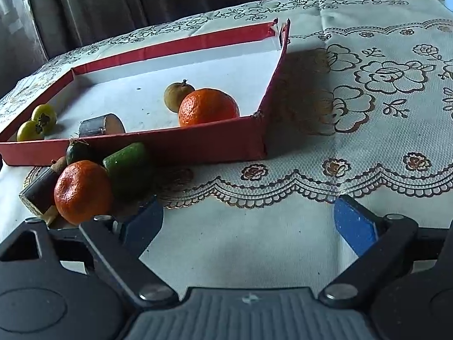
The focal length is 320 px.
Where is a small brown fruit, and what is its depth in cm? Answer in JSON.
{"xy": [171, 99], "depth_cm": 27.5}
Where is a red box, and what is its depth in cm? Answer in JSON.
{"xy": [239, 58], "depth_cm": 35.4}
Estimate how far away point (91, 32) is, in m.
0.798
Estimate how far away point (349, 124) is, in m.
0.217
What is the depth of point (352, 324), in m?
0.046
